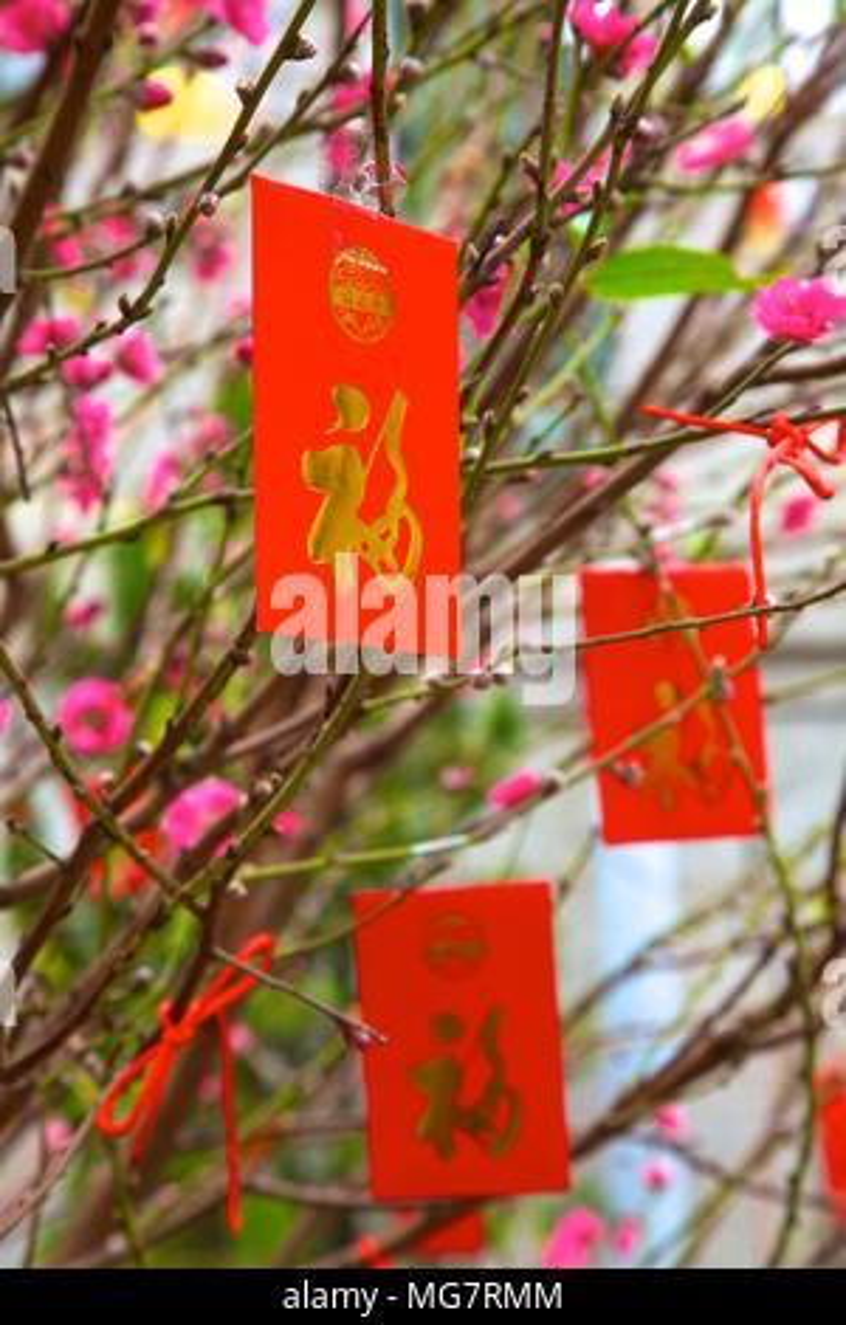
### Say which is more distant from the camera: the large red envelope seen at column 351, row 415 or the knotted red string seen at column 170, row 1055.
the knotted red string

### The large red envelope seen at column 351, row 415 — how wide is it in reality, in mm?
Looks like 73mm.

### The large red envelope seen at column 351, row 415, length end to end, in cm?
Probably 15.5cm.

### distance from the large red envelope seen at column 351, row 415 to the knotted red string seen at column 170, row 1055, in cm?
The distance is about 38.6cm.

